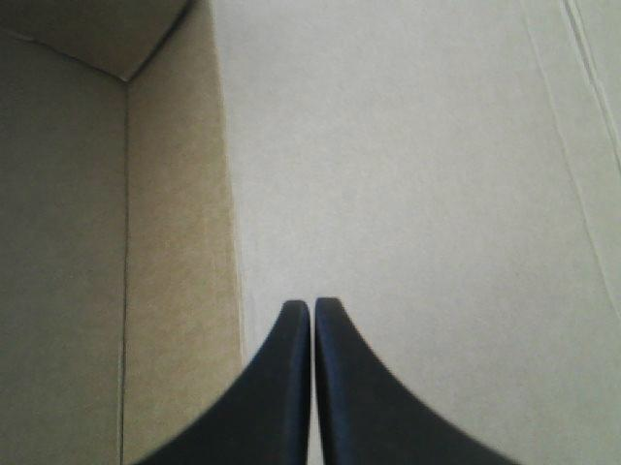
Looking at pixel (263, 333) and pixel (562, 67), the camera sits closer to pixel (562, 67).
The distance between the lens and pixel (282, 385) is 7.9 cm.
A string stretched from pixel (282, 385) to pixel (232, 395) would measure 0.8 cm.
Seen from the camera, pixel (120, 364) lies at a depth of 36.7 cm.
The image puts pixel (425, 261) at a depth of 29.1 cm.
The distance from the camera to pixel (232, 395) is 7.6 cm.
